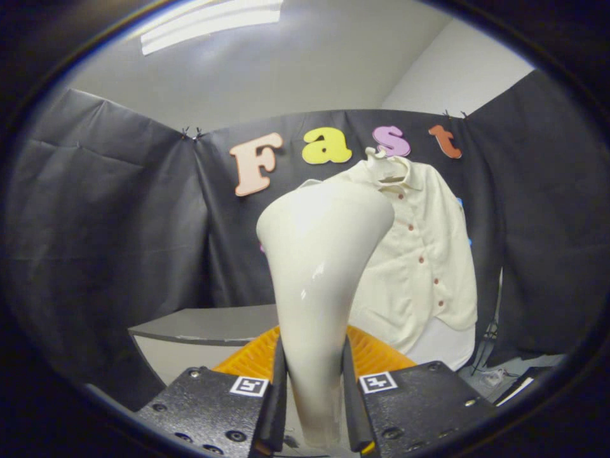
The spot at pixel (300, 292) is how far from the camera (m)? It's roughly 0.097 metres from the lens.
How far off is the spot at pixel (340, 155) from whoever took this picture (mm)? I'd say 886 millimetres.
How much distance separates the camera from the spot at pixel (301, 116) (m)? I'd say 0.966 metres.
